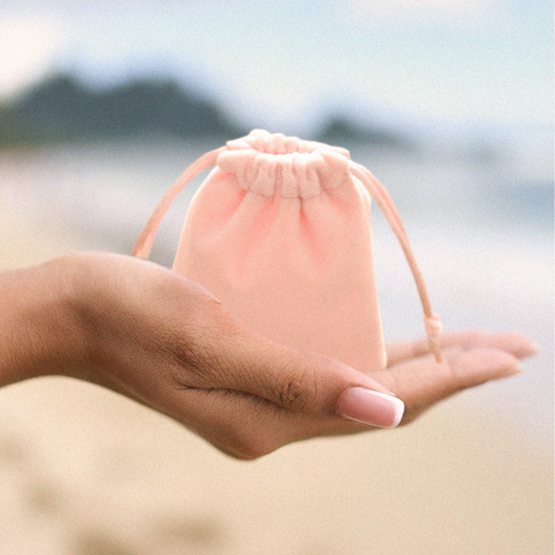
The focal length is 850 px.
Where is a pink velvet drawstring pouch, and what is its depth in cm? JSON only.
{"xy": [291, 245], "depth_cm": 26.9}
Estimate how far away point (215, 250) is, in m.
0.273
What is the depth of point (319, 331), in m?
0.272
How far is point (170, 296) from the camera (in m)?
0.249
